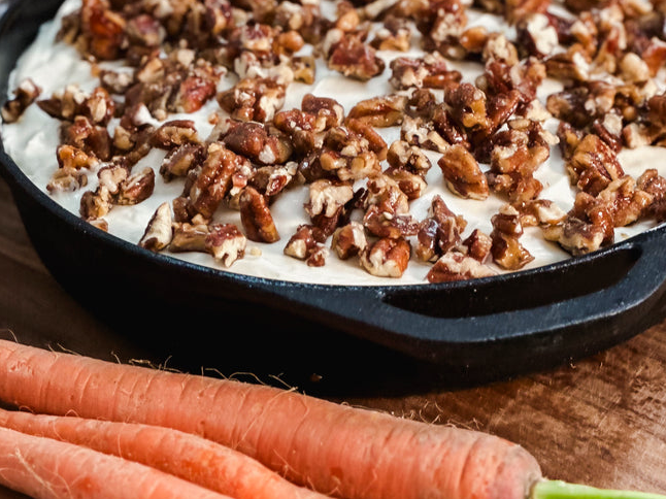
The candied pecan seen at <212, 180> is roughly 1.5 cm across.
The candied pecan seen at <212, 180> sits 59.4 cm from the camera.
